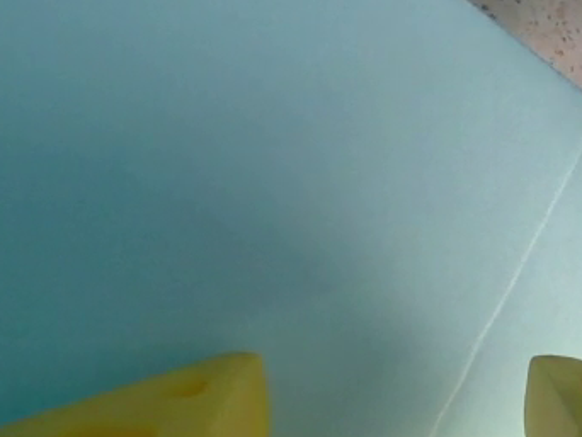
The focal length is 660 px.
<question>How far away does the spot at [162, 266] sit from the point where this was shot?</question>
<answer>Around 9.8 cm</answer>
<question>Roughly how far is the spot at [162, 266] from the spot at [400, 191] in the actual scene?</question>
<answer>Around 3.9 cm</answer>
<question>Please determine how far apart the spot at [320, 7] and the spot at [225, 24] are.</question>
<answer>Around 1.7 cm</answer>
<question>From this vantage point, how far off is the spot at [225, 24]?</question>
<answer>Around 10.4 cm</answer>
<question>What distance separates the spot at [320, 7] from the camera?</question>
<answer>Around 10.9 cm</answer>
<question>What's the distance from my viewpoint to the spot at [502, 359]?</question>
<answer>Around 10.7 cm</answer>
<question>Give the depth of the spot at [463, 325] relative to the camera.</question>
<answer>Around 10.7 cm</answer>
